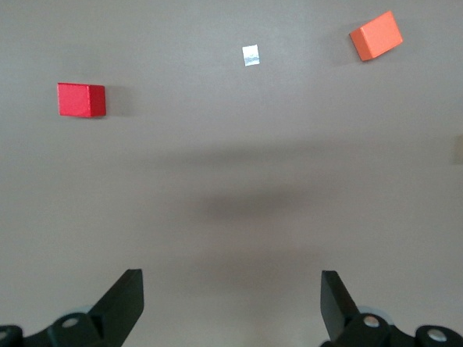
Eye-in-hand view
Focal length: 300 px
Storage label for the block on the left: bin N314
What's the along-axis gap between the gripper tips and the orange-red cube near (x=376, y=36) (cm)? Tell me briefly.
Still 29.7 cm.
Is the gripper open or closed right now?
It is open.
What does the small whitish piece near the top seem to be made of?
Probably paper or a sticker
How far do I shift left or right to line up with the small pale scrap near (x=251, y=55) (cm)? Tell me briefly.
Best guess: 0.8 cm right.
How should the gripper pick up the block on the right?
Turn the gripper to line up with the block's tilted sides, then close on two opposite faces.
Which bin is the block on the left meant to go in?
The block on the left should go in bin N314.
